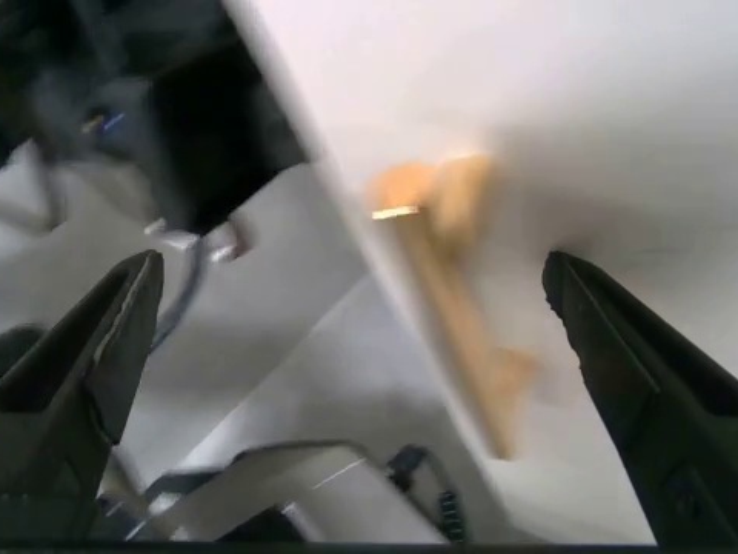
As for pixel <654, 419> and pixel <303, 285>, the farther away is pixel <303, 285>.
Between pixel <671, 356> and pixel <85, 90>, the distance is 0.190 m.
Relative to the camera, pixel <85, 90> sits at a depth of 0.170 m.
